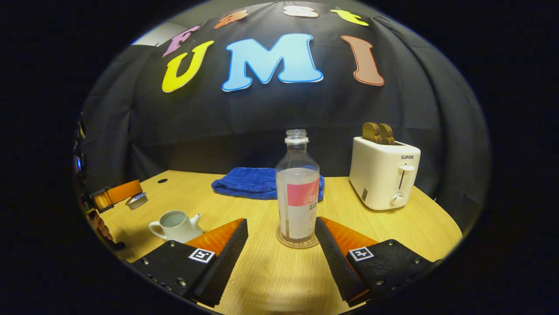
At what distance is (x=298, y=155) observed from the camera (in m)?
0.156

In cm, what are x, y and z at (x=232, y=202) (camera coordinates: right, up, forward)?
(-12.6, -12.4, 33.2)

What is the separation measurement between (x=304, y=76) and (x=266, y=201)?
0.440 metres

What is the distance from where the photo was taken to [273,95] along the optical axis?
0.398 m

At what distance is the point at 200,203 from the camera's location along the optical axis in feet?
1.048

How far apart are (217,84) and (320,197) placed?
21.37 inches

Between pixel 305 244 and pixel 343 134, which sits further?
pixel 343 134

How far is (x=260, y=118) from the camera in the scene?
427 mm

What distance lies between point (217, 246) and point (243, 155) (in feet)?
1.381

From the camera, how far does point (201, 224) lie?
9.25 inches

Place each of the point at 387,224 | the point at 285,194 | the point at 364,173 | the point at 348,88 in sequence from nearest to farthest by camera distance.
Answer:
the point at 285,194
the point at 387,224
the point at 364,173
the point at 348,88

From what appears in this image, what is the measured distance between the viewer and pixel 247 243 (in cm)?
19.5

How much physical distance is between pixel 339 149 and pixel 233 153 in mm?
369

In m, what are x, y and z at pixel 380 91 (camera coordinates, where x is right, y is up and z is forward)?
(0.364, 0.287, 0.347)

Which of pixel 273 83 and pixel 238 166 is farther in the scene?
pixel 238 166

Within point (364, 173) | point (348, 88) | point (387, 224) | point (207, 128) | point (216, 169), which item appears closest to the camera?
point (387, 224)

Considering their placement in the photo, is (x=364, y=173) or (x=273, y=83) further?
(x=273, y=83)

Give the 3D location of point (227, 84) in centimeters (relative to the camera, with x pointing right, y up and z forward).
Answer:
(-19.0, 30.9, 39.6)

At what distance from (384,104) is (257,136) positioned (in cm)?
48.3

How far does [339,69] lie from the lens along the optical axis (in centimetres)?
34.3

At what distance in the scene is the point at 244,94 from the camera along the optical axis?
0.405 metres

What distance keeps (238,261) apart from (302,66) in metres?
0.582

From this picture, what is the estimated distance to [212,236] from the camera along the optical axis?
9.5 cm
